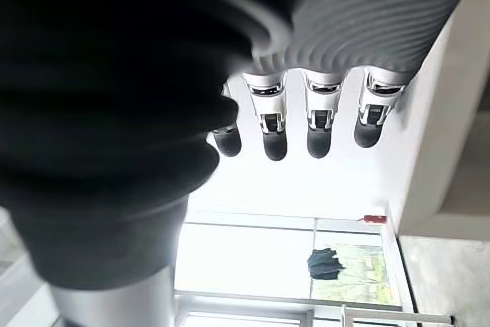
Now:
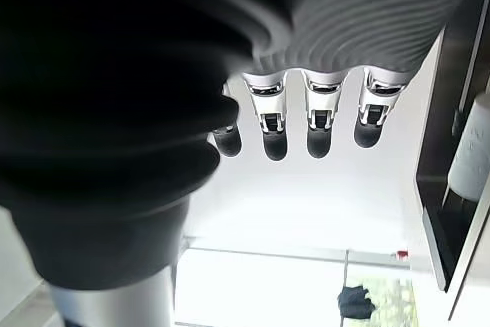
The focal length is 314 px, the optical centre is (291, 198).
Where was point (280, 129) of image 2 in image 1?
on the gripper
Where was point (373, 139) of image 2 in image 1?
on the gripper
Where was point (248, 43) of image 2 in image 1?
on the gripper
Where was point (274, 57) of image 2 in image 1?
on the gripper
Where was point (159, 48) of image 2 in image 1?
on the gripper
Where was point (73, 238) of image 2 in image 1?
on the gripper
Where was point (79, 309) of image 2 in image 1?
on the gripper
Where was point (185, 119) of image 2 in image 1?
on the gripper
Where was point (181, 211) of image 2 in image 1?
on the gripper
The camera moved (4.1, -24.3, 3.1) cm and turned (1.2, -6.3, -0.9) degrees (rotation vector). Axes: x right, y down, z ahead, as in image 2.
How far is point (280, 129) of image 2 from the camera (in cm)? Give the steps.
Same point in image 1: it moves with the camera, so can't triangulate
Estimated depth ≈ 17.4 cm
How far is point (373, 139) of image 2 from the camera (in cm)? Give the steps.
Same point in image 1: it moves with the camera, so can't triangulate
Estimated depth ≈ 18.4 cm
